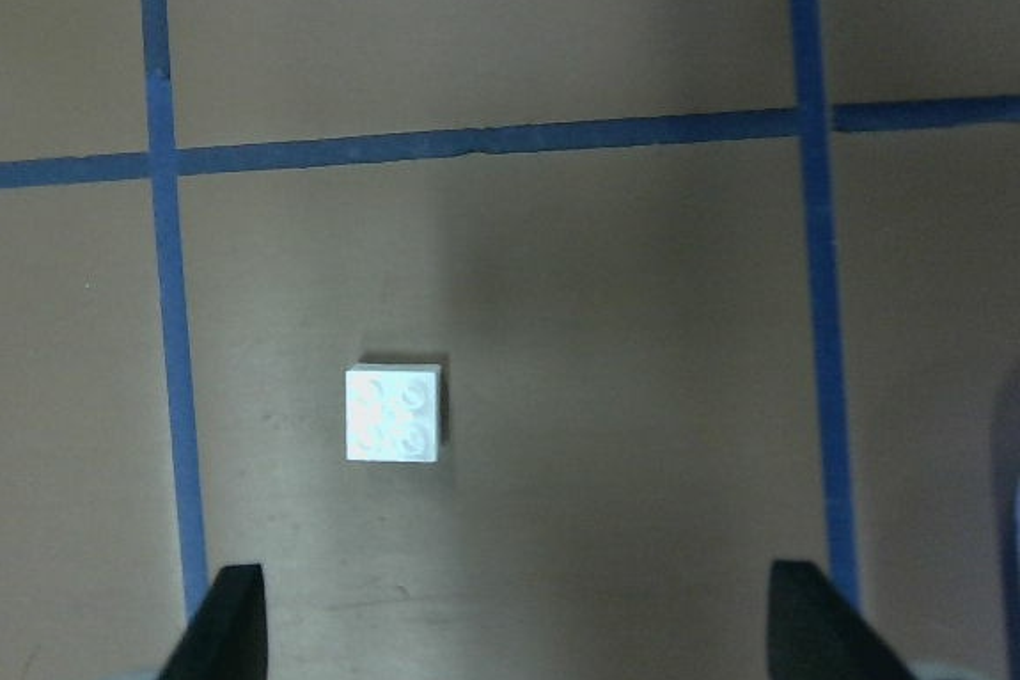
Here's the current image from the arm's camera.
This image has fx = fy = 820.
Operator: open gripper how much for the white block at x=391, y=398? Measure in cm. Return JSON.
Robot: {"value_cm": 3.2}
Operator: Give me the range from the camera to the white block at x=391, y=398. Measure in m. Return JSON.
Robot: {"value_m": 0.289}
